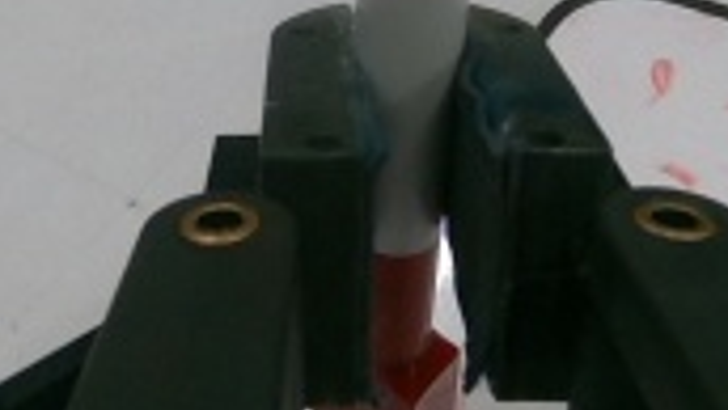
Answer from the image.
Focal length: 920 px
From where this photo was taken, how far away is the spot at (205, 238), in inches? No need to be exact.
Approx. 3 in
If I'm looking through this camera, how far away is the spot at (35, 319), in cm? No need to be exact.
Approx. 16 cm
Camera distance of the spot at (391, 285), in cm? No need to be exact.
Approx. 11 cm
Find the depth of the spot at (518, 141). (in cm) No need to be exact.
Approx. 8 cm
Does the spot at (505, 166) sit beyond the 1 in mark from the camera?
Yep
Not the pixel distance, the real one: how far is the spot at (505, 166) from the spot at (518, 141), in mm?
Approx. 3 mm
